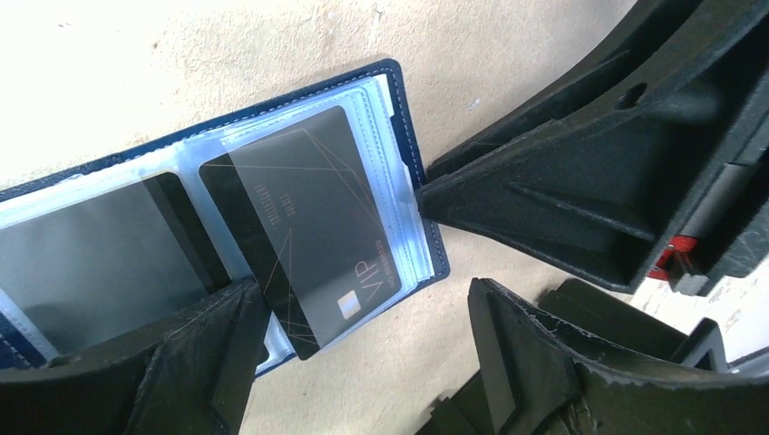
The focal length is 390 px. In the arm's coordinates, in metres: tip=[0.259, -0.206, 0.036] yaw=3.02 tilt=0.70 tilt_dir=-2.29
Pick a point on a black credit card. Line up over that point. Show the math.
Black credit card: at (289, 188)
Going straight down, the gripper lands at: (358, 272)
Offset right in the image ≈ -0.027 m
Offset up in the image ≈ 0.037 m
Image right, in the arm's axes = (cos(yaw), sin(yaw)) = (cos(3.02), sin(3.02)) = (-0.993, 0.121)
Image up, in the arm's axes = (-sin(yaw), cos(yaw)) = (-0.121, -0.993)
Move = offset right · image right + offset up · image up = -0.027 · (-0.993, 0.121) + 0.037 · (-0.121, -0.993) = (0.022, -0.040) m
New position = tip + move = (0.259, -0.206) + (0.022, -0.040) = (0.281, -0.246) m
Length of the move = √(0.022² + (-0.040)²) = 0.046 m
Already lined up (within 0.02 m)? 0.046 ≥ 0.02, so no
